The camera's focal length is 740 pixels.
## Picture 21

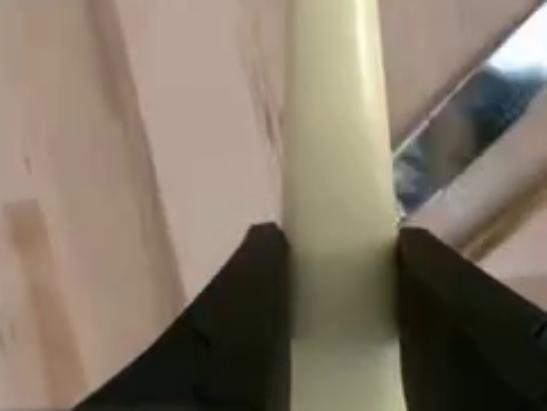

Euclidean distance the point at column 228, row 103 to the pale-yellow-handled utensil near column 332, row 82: 13.1 cm
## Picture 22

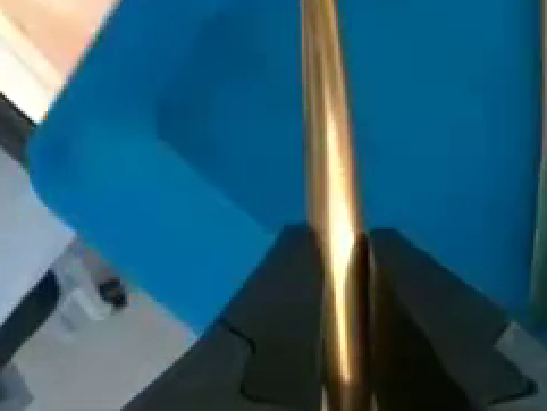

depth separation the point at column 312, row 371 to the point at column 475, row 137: 20.1 cm
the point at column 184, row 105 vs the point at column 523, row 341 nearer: the point at column 523, row 341
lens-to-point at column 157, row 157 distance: 30.3 cm
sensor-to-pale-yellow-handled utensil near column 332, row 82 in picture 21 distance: 10.0 cm
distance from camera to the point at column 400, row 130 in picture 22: 27.6 cm
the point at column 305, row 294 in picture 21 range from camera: 9.9 cm
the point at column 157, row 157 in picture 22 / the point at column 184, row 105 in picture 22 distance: 2.4 cm
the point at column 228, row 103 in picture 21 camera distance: 22.8 cm
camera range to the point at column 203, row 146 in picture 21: 23.3 cm
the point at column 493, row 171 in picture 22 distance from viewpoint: 27.1 cm
